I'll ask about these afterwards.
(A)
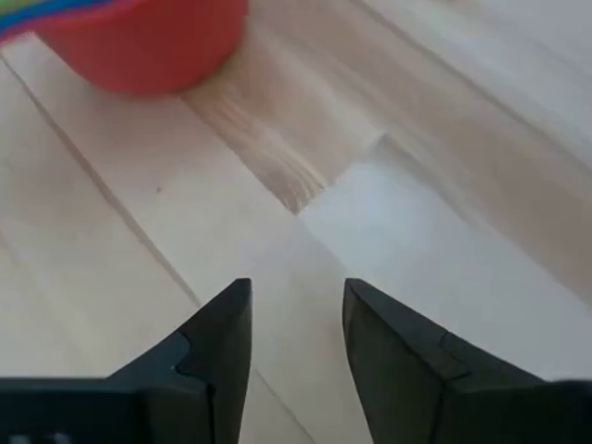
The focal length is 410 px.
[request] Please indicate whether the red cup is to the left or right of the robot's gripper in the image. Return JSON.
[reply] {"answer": "left"}
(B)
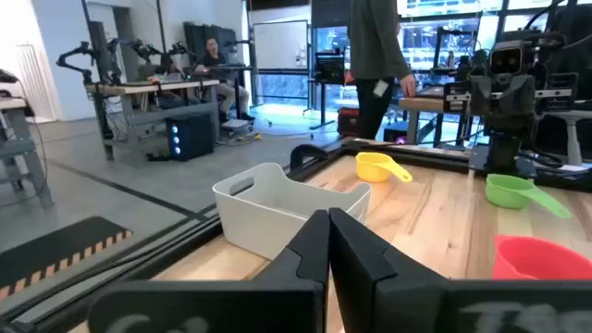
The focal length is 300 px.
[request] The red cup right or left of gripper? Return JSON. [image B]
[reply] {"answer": "right"}
